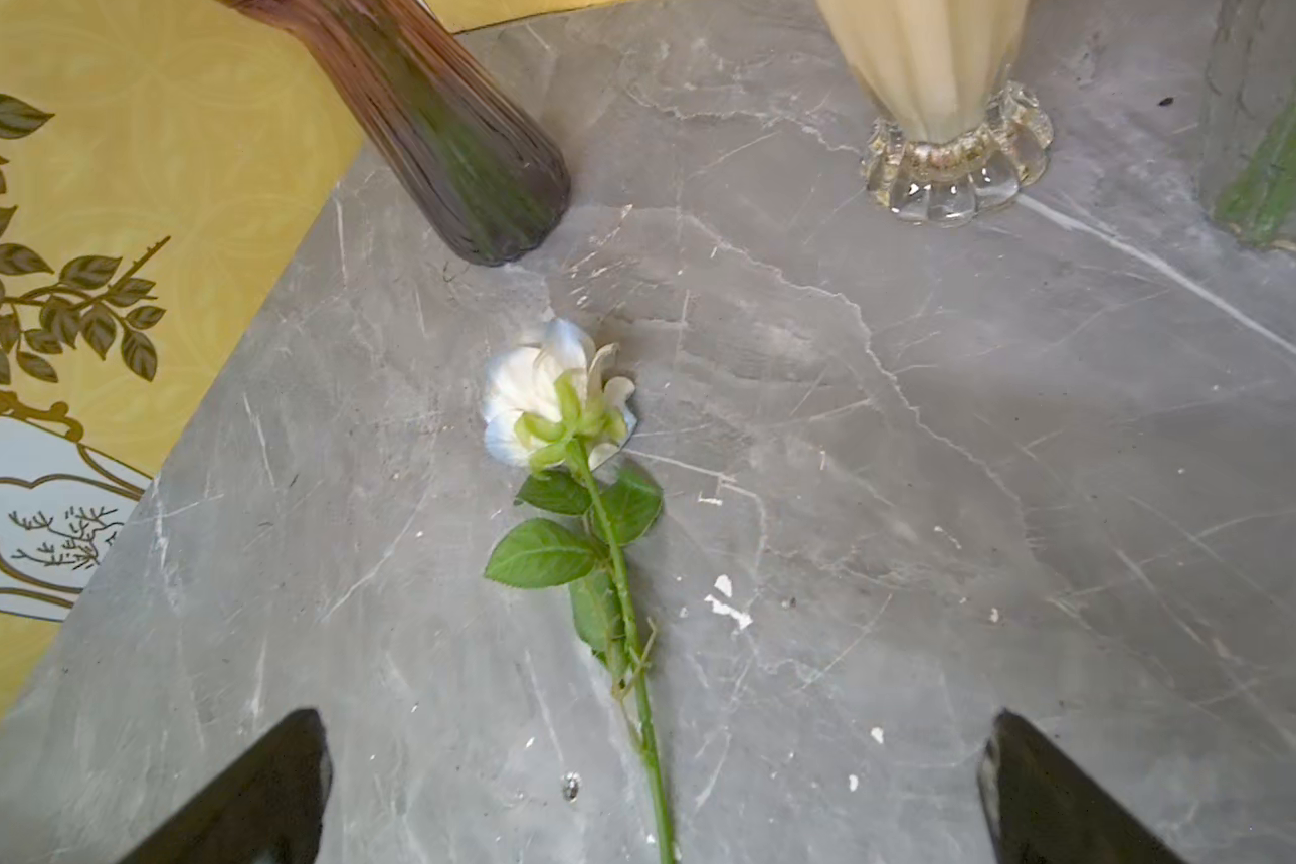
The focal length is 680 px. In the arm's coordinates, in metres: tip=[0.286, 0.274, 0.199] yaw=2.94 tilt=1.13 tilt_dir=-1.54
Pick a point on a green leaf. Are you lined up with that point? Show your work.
Green leaf: at (543, 555)
Going straight down, the gripper lands at: (887, 826)
Offset right in the picture: about -0.126 m
Offset up in the picture: about 0.096 m
Picture right, in the arm's axes = (cos(yaw), sin(yaw)) = (cos(2.94), sin(2.94)) = (-0.980, 0.200)
Picture up, in the arm's axes = (-sin(yaw), cos(yaw)) = (-0.200, -0.980)
Move = offset right * picture right + offset up * picture up = -0.126 * (-0.980, 0.200) + 0.096 * (-0.200, -0.980) = (0.104, -0.119) m
New position = tip + move = (0.286, 0.274) + (0.104, -0.119) = (0.390, 0.155) m
Distance to move = sqrt(0.104^2 + (-0.119)^2) = 0.158 m
Lined up (within 0.02 m)? 0.158 >= 0.02, so no
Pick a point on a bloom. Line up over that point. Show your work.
Bloom: at (556, 400)
Going straight down, the gripper lands at: (887, 826)
Offset right in the picture: about -0.121 m
Offset up in the picture: about 0.167 m
Picture right, in the arm's axes = (cos(yaw), sin(yaw)) = (cos(2.94), sin(2.94)) = (-0.980, 0.200)
Picture up, in the arm's axes = (-sin(yaw), cos(yaw)) = (-0.200, -0.980)
Move = offset right * picture right + offset up * picture up = -0.121 * (-0.980, 0.200) + 0.167 * (-0.200, -0.980) = (0.085, -0.188) m
New position = tip + move = (0.286, 0.274) + (0.085, -0.188) = (0.371, 0.086) m
Distance to move = sqrt(0.085^2 + (-0.188)^2) = 0.206 m
Lined up before moving (within 0.02 m)? 0.206 >= 0.02, so no
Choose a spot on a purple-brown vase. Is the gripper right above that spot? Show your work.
Purple-brown vase: at (476, 162)
Going straight down, the gripper lands at: (887, 826)
Offset right in the picture: about -0.174 m
Offset up in the picture: about 0.326 m
Picture right, in the arm's axes = (cos(yaw), sin(yaw)) = (cos(2.94), sin(2.94)) = (-0.980, 0.200)
Picture up, in the arm's axes = (-sin(yaw), cos(yaw)) = (-0.200, -0.980)
Move = offset right * picture right + offset up * picture up = -0.174 * (-0.980, 0.200) + 0.326 * (-0.200, -0.980) = (0.105, -0.354) m
New position = tip + move = (0.286, 0.274) + (0.105, -0.354) = (0.391, -0.080) m
Distance to move = sqrt(0.105^2 + (-0.354)^2) = 0.369 m
Lined up (within 0.02 m)? 0.369 >= 0.02, so no
